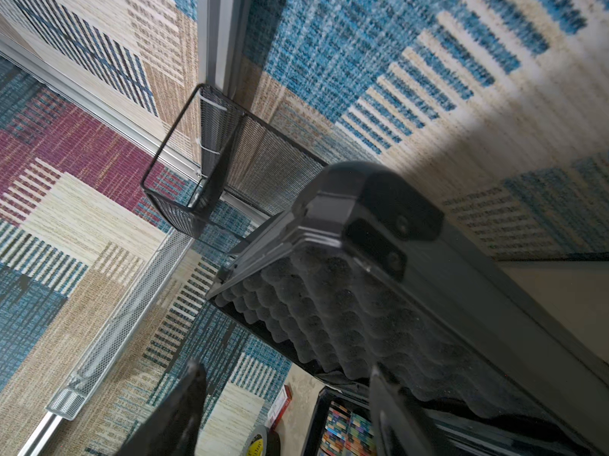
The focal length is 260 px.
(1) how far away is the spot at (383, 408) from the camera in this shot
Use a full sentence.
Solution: From the lens, the spot at (383, 408) is about 8.1 cm away.
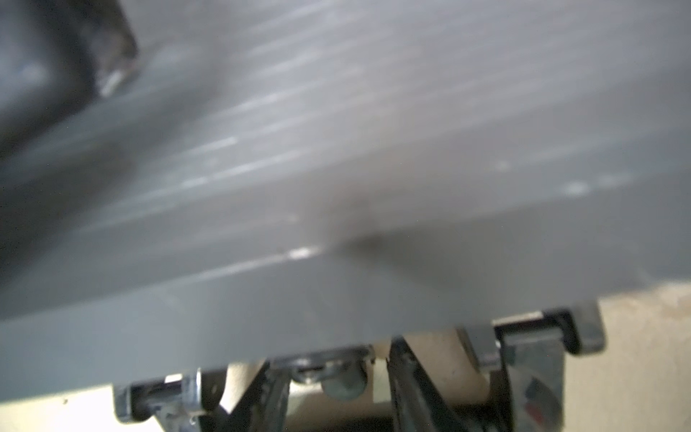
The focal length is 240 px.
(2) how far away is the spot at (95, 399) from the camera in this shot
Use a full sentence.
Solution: From the lens, the spot at (95, 399) is about 13.2 cm away.
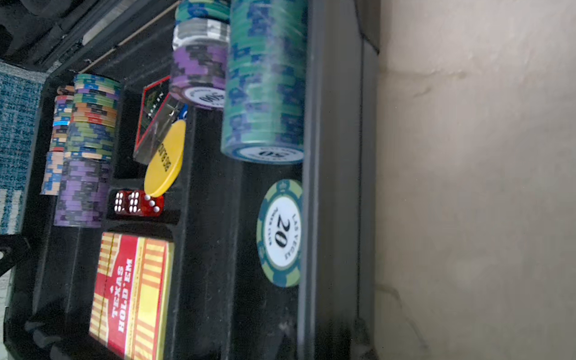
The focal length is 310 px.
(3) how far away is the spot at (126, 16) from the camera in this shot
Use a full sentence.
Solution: From the lens, the spot at (126, 16) is about 18.5 cm away.
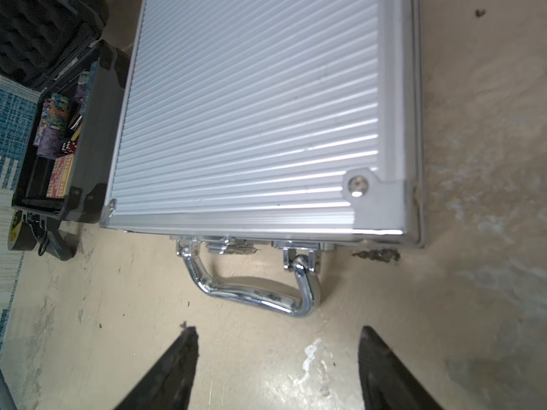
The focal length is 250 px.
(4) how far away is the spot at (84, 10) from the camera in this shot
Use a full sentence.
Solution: From the lens, the spot at (84, 10) is about 29.5 cm away.
